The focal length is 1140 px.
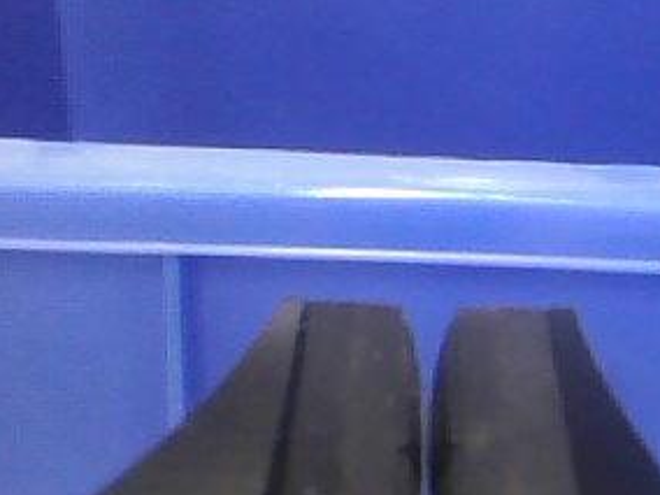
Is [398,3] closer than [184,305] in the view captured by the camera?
No

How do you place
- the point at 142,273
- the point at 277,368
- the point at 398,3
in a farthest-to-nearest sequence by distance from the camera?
the point at 398,3 → the point at 142,273 → the point at 277,368

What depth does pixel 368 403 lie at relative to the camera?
10.0cm

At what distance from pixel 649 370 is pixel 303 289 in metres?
0.071

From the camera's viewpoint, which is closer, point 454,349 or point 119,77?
point 454,349

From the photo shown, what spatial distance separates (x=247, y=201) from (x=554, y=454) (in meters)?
0.120

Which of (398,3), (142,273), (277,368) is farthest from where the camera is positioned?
(398,3)

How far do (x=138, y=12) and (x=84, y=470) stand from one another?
0.317 metres

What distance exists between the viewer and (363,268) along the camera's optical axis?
21.6cm

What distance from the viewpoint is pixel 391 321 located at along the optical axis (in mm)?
114

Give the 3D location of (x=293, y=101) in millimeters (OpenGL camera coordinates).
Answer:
(-17, 70, -545)

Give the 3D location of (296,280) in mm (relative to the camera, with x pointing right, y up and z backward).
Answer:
(-6, -6, -219)

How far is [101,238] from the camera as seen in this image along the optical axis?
21.1 cm

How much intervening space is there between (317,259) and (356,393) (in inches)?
4.31

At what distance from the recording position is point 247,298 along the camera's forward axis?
0.726ft

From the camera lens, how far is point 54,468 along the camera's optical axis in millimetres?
252

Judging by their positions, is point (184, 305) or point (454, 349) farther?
point (184, 305)

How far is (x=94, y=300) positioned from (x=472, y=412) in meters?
0.140

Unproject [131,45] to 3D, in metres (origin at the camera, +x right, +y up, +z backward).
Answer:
(-0.093, 0.094, -0.533)

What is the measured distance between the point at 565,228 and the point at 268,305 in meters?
0.059

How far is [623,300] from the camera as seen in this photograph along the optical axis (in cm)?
21.9

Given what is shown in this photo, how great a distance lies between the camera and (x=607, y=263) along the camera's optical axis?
207mm

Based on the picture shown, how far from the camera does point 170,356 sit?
22.6 cm
